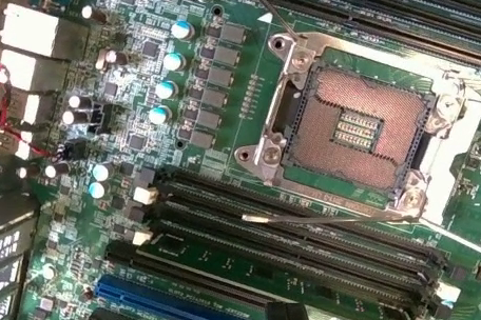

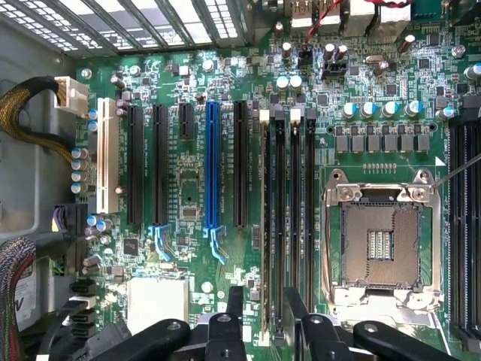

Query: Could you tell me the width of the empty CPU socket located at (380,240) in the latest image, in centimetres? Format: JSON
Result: {"result_cm": 5}
